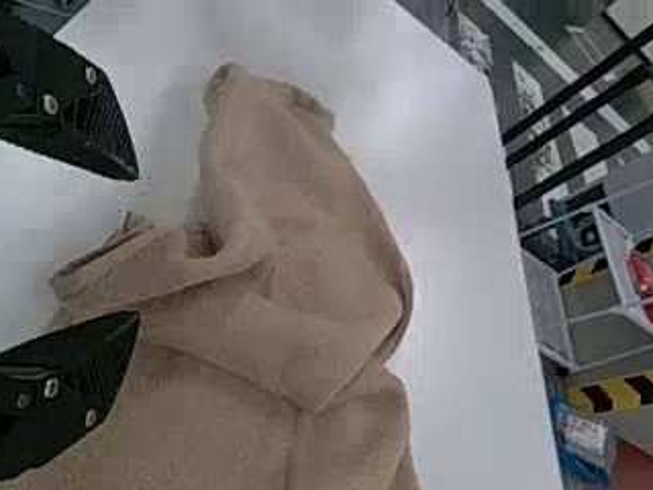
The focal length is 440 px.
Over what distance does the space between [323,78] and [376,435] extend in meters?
0.416

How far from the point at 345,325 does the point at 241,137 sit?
0.185 metres

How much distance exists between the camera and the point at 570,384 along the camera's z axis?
2093 millimetres

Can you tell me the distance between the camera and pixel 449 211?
584 millimetres

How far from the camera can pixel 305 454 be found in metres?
0.298

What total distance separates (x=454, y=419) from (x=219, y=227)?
0.279m

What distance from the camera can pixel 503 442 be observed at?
442 mm

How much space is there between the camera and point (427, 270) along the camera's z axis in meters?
0.498

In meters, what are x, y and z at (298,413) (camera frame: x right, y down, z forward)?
(-0.020, 0.119, 0.312)

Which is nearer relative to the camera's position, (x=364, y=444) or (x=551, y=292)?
(x=364, y=444)

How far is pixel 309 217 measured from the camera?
0.401 metres

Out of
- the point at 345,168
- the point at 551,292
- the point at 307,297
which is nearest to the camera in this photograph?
the point at 307,297

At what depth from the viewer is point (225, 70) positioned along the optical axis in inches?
16.10

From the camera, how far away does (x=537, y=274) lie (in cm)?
230.7

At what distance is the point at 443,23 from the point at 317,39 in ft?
11.295

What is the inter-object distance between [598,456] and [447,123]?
1.703 metres

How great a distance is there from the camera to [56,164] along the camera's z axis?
0.294 meters

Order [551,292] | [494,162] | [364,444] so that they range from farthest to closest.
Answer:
[551,292] > [494,162] > [364,444]

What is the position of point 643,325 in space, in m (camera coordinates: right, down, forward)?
(1.191, 0.303, 1.743)

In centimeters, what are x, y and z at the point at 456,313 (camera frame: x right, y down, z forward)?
(14.0, 7.4, 49.3)

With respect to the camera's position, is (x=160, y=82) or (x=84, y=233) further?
(x=160, y=82)

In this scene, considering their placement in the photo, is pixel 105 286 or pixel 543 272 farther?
pixel 543 272

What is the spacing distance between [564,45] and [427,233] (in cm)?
663.5
